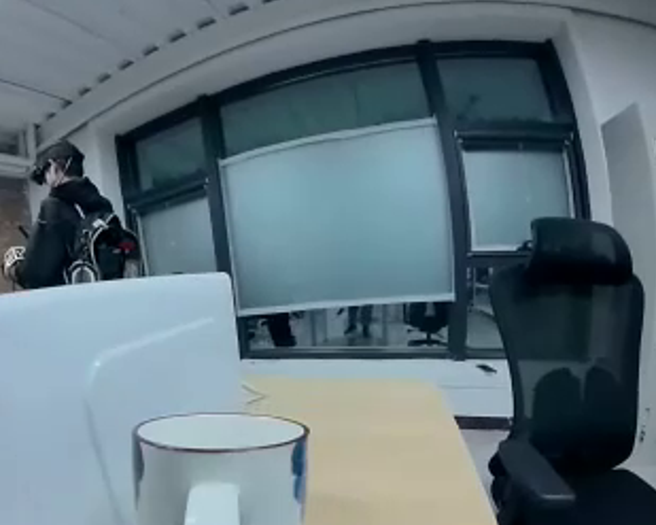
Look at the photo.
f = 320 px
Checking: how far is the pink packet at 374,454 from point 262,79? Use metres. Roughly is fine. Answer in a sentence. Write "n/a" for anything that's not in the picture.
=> n/a
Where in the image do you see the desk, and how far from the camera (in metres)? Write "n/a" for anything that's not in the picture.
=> 381,475, 0.4 m
